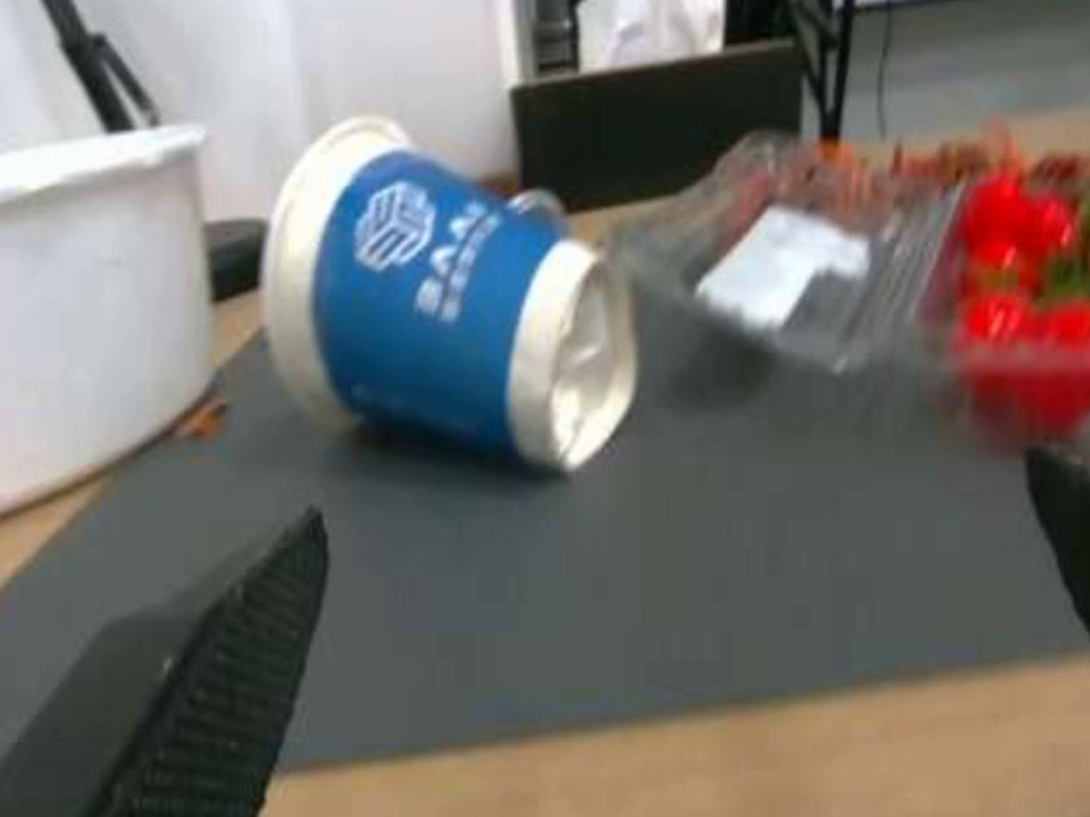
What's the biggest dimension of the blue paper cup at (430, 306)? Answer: Looks like 13.0cm.
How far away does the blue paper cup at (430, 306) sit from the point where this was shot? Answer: Close to 27.6cm.
